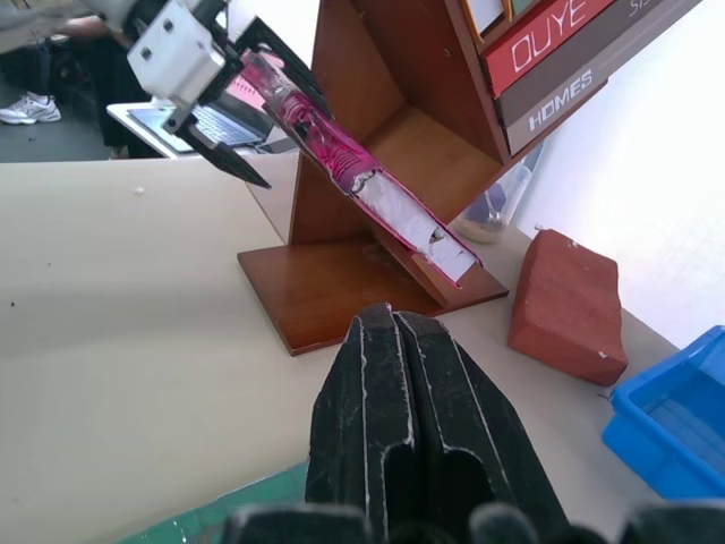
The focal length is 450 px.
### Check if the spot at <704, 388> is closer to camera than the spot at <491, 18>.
no

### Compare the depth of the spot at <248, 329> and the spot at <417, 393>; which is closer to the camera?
the spot at <417, 393>

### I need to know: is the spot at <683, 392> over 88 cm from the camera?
no

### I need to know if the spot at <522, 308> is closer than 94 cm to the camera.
yes

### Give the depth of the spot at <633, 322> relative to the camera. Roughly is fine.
59 cm

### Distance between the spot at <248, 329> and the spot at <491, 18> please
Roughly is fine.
31 cm

